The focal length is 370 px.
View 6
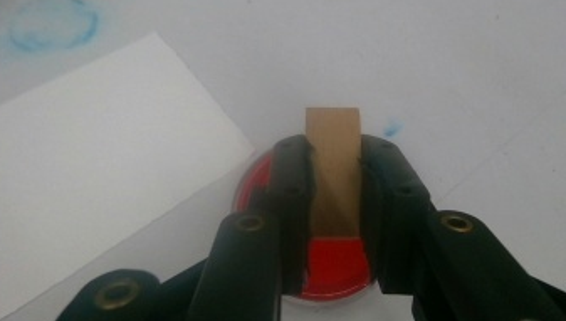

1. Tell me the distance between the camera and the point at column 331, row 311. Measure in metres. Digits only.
0.165
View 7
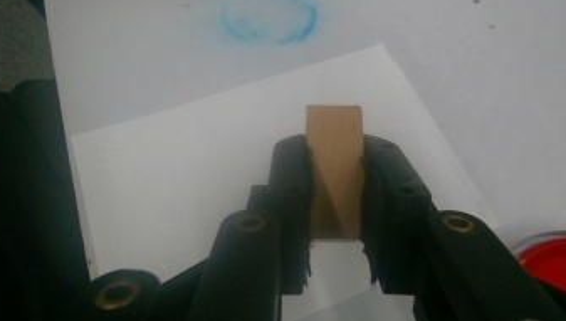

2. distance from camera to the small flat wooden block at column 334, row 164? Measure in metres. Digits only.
0.099
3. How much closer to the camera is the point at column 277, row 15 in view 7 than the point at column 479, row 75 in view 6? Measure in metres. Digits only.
0.040
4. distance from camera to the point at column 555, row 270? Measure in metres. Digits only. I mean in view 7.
0.127
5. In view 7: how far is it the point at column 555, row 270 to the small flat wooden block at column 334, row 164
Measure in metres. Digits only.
0.097
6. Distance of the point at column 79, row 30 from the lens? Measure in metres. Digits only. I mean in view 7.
0.181
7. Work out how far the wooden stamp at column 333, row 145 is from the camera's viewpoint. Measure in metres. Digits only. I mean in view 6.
0.104
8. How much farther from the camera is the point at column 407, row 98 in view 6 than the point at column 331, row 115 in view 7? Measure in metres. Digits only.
0.111
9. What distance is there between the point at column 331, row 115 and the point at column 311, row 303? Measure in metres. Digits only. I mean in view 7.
0.073
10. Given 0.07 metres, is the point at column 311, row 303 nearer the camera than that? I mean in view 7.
No
